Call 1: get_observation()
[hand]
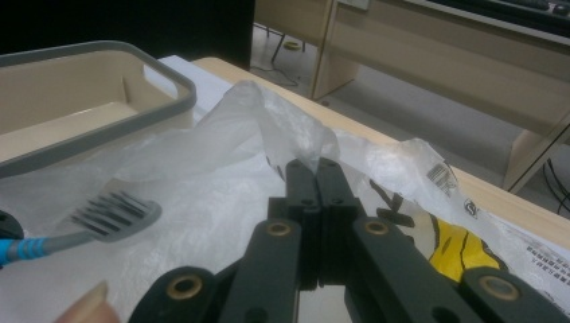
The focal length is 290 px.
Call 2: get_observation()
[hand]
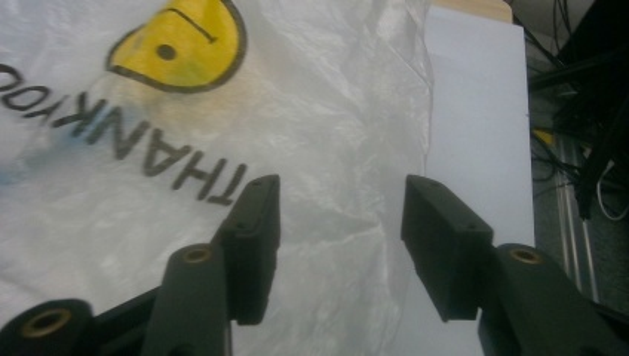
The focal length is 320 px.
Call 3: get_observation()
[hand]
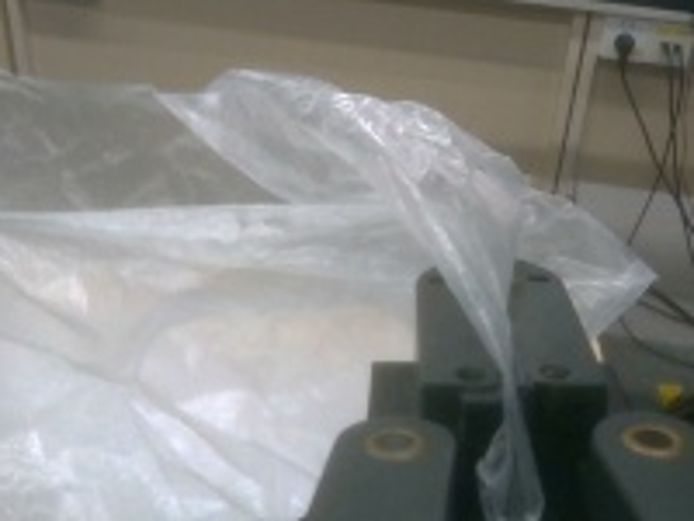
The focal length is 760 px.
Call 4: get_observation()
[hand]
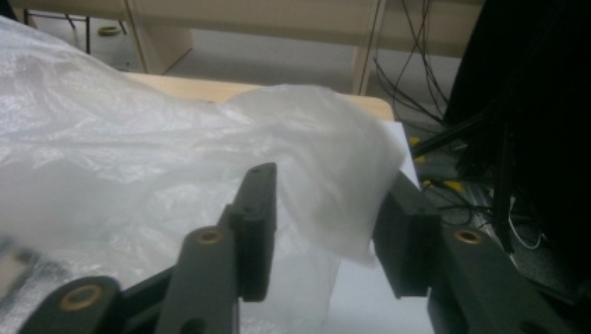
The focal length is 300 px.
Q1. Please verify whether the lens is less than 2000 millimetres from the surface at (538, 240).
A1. yes

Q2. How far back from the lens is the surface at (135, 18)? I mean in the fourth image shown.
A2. 1487 millimetres

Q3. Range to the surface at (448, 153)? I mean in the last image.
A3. 1367 millimetres

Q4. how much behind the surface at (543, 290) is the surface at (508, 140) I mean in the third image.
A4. 1482 millimetres

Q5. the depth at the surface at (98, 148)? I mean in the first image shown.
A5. 251 millimetres

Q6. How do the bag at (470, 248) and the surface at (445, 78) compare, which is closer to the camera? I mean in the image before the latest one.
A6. the bag at (470, 248)

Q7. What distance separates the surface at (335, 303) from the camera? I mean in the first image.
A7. 242 millimetres

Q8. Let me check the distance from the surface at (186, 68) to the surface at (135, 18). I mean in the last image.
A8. 457 millimetres

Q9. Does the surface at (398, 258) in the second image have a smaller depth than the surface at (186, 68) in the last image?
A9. yes

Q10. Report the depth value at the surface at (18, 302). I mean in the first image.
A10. 218 millimetres

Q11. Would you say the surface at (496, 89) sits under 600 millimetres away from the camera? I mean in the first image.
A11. no

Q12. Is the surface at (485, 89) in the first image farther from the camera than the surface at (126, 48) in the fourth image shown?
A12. no

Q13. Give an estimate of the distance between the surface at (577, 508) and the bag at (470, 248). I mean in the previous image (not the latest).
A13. 49 millimetres

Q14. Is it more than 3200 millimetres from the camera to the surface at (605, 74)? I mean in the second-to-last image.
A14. no

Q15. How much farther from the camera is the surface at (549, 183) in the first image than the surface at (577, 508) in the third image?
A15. 1471 millimetres

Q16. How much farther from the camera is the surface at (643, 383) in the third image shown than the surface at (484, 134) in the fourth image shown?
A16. 377 millimetres

